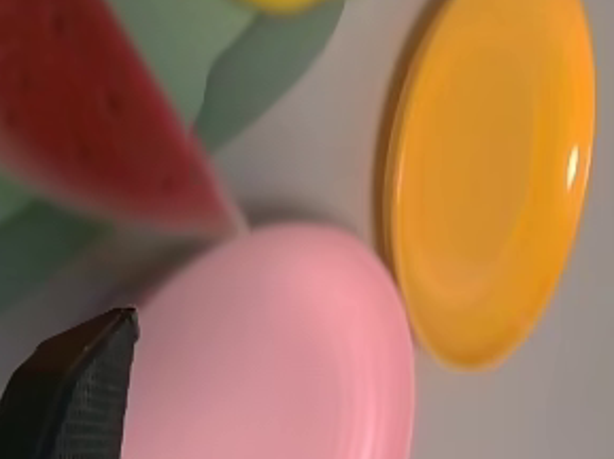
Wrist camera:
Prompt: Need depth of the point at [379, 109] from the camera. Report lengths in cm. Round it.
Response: 33 cm.

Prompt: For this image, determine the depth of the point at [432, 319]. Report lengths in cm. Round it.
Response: 37 cm.

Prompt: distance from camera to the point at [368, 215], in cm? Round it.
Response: 33 cm.

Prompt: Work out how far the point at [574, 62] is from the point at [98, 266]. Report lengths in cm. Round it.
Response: 27 cm.

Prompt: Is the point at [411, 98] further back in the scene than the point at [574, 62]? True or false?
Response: False.

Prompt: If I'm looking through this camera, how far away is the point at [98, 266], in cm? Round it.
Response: 23 cm.

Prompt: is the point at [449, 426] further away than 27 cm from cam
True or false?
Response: True.

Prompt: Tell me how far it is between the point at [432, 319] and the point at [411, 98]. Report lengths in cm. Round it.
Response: 10 cm.

